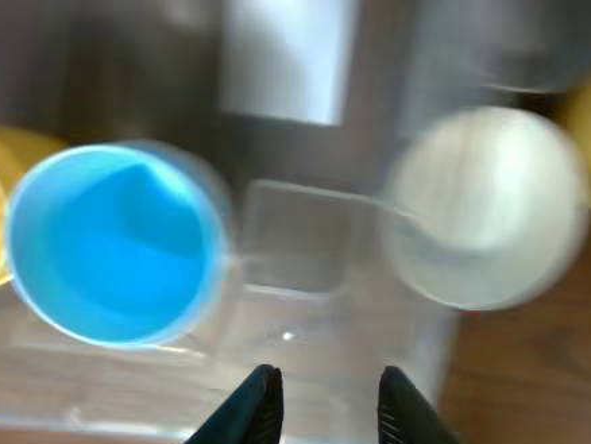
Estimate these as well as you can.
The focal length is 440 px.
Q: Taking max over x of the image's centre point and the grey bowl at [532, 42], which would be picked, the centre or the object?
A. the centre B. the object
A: B
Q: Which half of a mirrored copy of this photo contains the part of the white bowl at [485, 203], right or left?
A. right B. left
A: B
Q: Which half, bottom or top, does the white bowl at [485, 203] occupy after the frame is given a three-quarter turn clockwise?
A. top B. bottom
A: A
